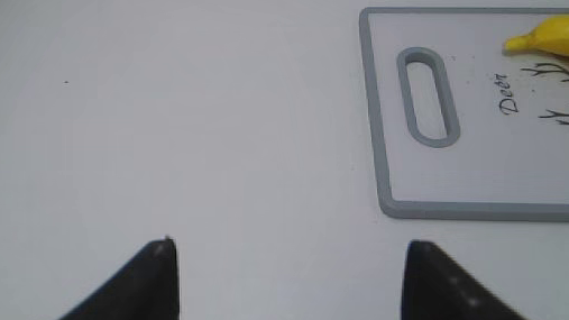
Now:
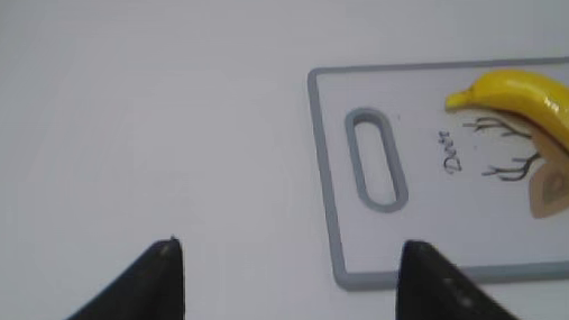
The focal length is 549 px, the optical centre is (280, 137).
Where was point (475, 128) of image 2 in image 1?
[534, 73]
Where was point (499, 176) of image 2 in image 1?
[558, 120]
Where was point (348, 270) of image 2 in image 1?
[395, 197]
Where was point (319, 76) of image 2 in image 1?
[371, 16]
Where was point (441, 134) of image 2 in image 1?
[498, 76]
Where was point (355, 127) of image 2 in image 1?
[407, 66]
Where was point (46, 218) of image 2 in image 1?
[94, 132]
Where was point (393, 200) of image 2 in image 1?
[444, 136]
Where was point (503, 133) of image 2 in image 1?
[564, 78]
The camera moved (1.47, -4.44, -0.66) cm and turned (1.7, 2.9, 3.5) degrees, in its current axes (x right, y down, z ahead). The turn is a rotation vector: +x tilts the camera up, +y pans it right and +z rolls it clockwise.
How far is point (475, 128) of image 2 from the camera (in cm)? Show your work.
Match in image 1: (534, 73)
Lens distortion: small
With the camera's turn undone = (534, 73) rotated by (-1.7, -2.9, -3.5) degrees = (497, 76)
Disparity in y = 76 - 128 = -52 px
Pixels from centre = 76 - 137 = -61 px
Depth = (focal length × move down - pixels from centre × move ahead) / disparity = (549 × (-4.44) - (-61) × (-0.66)) / (-52) = (-2437.56 - 40.26) / (-52) = -2477.82 / (-52) = 47.7 cm
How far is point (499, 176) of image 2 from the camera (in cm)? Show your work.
Match in image 1: (558, 120)
Lens distortion: small
With the camera's turn undone = (558, 120) rotated by (-1.7, -2.9, -3.5) degrees = (523, 121)
Disparity in y = 121 - 176 = -55 px
Pixels from centre = 121 - 137 = -16 px
Depth = (focal length × move down - pixels from centre × move ahead) / disparity = (549 × (-4.44) - (-16) × (-0.66)) / (-55) = (-2437.56 - 10.56) / (-55) = -2448.12 / (-55) = 44.5 cm
